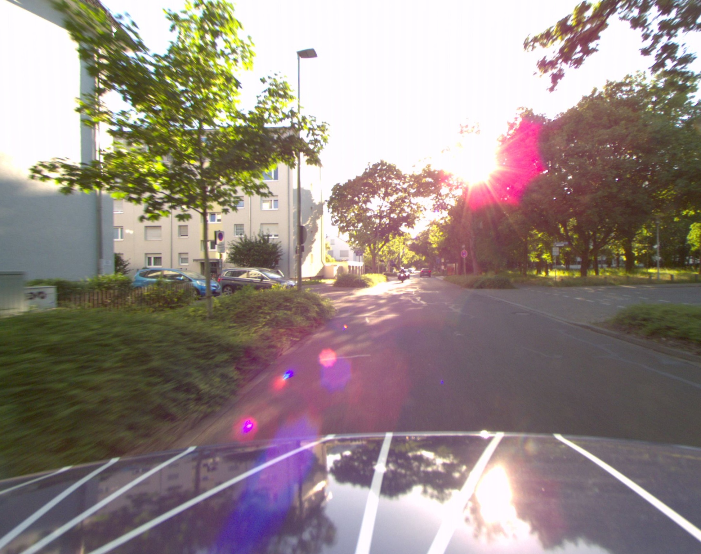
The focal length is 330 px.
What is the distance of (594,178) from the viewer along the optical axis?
1807cm

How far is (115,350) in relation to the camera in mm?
3760

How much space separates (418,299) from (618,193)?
15467 millimetres

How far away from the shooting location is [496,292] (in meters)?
19.1

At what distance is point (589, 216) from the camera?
18274mm

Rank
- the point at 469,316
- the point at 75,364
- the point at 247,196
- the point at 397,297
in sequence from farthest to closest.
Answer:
1. the point at 397,297
2. the point at 469,316
3. the point at 247,196
4. the point at 75,364

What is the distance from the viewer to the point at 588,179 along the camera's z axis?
20.1 metres

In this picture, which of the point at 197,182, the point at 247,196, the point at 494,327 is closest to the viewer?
the point at 197,182

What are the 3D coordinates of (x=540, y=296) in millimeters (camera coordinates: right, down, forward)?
(9823, 1018, 15772)

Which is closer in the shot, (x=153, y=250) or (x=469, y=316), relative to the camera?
(x=469, y=316)

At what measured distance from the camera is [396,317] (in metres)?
11.2

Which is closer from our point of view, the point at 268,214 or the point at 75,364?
the point at 75,364

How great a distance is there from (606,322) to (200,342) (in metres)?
9.85

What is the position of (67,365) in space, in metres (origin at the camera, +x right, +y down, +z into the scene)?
(-2.58, 0.81, 3.42)

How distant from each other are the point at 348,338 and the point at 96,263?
1038 centimetres

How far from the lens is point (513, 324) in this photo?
9.23 meters

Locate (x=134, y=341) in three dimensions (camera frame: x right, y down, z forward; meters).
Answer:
(-2.60, 0.79, 4.41)

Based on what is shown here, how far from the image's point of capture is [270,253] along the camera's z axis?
29.3m

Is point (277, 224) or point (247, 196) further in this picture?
point (277, 224)

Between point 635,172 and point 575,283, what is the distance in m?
8.56

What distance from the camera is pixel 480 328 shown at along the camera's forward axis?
857cm

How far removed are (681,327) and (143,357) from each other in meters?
8.90

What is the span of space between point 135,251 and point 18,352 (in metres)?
36.8
